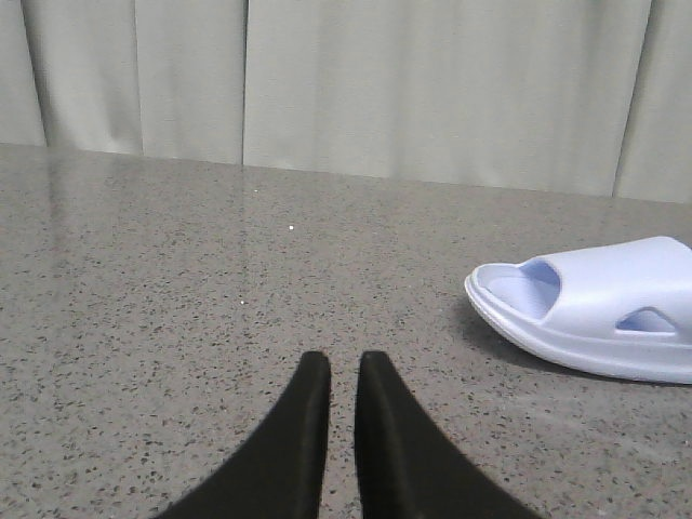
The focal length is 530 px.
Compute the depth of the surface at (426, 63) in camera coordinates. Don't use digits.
fifty-nine centimetres
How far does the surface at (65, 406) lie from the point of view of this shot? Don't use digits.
twenty-four centimetres
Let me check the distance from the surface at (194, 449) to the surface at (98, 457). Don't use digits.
four centimetres
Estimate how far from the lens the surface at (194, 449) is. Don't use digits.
twenty-two centimetres
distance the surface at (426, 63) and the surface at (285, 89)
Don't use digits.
sixteen centimetres
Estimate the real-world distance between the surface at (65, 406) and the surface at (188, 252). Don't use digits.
seventeen centimetres
